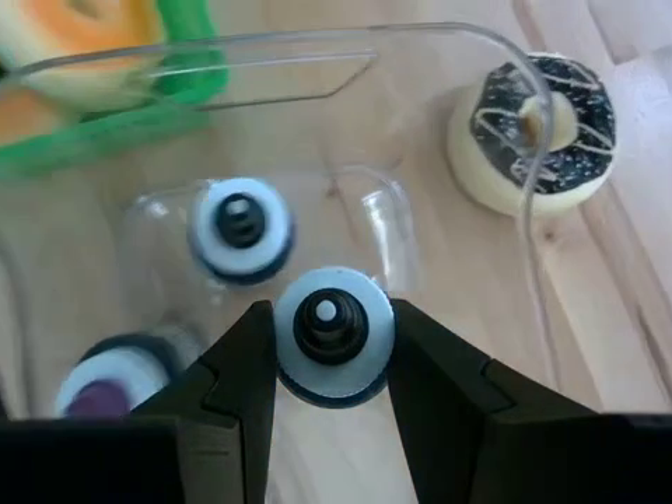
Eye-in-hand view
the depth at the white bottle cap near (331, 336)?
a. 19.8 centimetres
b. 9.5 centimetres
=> b
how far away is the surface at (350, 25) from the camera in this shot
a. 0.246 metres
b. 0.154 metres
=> a
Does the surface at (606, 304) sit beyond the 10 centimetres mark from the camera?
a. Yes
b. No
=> a
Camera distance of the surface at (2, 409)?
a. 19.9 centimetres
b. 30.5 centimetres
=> a
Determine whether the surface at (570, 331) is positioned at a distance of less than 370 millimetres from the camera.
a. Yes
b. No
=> a
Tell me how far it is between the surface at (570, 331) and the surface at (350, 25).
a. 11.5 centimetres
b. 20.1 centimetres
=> b
